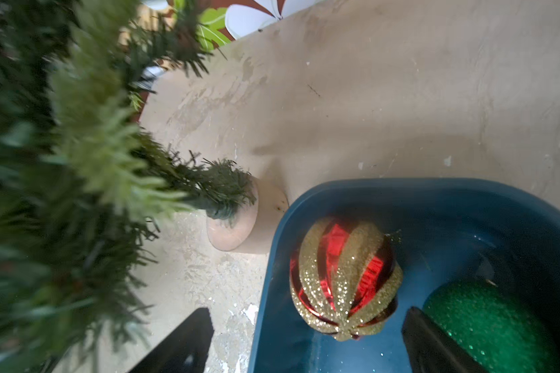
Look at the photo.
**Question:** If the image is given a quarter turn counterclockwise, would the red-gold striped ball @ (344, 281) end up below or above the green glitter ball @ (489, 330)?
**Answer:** below

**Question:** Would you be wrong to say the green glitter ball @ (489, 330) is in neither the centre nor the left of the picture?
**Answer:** no

